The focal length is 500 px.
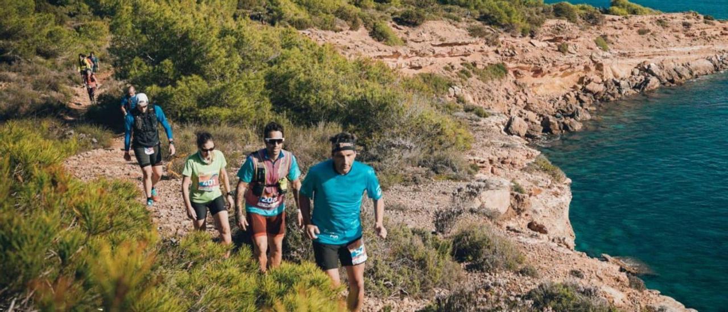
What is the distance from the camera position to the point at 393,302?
20.8 ft

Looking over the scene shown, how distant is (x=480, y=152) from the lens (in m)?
17.0

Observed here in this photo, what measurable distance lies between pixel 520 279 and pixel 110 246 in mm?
6710

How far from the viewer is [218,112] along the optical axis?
13.3 m

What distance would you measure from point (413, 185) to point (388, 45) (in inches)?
744

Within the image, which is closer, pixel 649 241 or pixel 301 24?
pixel 649 241

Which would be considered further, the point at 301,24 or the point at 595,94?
the point at 595,94

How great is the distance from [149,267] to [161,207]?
6.31m

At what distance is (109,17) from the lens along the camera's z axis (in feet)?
84.6

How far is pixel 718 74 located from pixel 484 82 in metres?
24.6

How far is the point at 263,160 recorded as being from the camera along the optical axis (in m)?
5.17

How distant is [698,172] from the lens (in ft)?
69.8

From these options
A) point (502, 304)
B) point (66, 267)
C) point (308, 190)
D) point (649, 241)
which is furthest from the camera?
point (649, 241)

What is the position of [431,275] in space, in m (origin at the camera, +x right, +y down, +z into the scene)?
(0.94, 1.68, 7.05)

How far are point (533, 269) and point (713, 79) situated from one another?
40.8 m

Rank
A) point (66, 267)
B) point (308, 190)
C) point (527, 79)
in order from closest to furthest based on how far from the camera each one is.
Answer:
point (66, 267), point (308, 190), point (527, 79)

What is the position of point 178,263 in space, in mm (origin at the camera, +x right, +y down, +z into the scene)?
(-1213, 704, 3283)

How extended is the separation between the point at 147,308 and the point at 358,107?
12961mm

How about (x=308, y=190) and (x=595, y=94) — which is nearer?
(x=308, y=190)

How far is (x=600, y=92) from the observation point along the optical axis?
35312mm

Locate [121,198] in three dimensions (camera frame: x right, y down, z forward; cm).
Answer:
(-163, 29, 339)

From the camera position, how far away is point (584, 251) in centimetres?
1466

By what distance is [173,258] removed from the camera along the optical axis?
3.31 m
